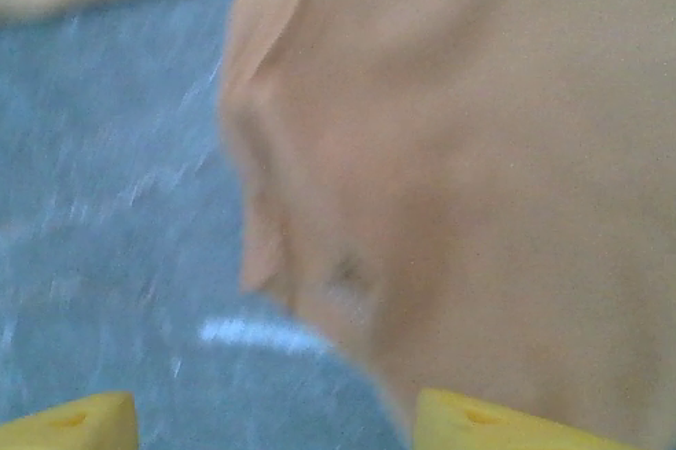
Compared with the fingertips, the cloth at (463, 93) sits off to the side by 4.7 centimeters to the right.
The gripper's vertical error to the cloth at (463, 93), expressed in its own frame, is 4.1 centimeters up.
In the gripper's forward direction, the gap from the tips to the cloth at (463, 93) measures 6.4 centimeters.
